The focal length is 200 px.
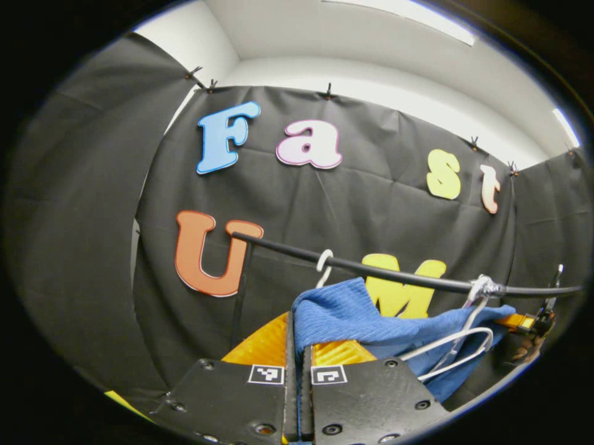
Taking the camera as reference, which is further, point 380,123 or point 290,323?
point 380,123

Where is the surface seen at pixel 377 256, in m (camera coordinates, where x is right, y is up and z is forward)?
(0.244, -0.115, 0.553)

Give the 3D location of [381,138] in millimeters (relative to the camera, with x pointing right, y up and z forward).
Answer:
(307, 353, 614)

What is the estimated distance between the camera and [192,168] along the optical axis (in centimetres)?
58.8

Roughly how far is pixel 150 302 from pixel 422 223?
40.90 inches

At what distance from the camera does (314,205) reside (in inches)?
22.84

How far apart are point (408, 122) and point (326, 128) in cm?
36.5

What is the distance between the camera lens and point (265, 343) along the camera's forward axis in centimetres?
8.8

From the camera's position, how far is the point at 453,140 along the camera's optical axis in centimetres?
60.5

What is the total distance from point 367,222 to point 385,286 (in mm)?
238

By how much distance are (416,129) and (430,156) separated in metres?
0.15

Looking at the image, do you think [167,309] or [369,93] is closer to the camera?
[167,309]

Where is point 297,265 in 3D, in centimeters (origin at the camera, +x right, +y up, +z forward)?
(0.1, -14.0, 55.2)

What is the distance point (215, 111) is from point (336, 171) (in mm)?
555

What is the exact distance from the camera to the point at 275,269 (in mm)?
552

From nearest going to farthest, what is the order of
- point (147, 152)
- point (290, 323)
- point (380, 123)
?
point (290, 323) → point (147, 152) → point (380, 123)

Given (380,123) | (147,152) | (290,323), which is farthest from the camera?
(380,123)

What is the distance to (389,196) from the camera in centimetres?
57.8

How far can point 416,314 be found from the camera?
52.9cm

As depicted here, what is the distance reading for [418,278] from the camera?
0.639 feet

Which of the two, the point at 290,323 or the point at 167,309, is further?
the point at 167,309

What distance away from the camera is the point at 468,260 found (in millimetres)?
534

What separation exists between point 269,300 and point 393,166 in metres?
0.64
